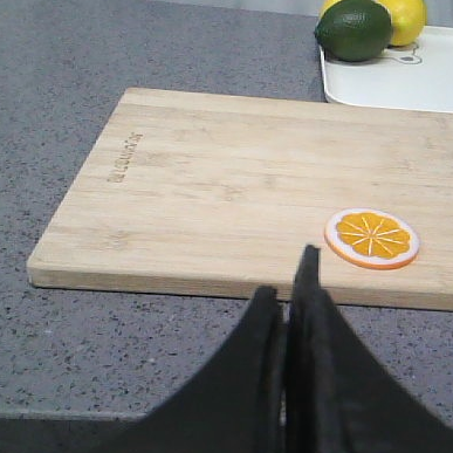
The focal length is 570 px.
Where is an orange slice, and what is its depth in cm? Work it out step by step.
Pixel: (372, 239)
Edges: (326, 227), (418, 250)
Size in pixels = sqrt((418 - 326)**2 + (250 - 227)**2) = 95 px
Actual size ~ 5.7 cm
Depth = focal length * actual size / size in pixels = 570 * 5.7 / 95 = 34.2 cm
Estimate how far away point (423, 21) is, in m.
0.686
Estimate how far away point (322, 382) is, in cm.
8.4
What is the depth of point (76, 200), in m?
0.362
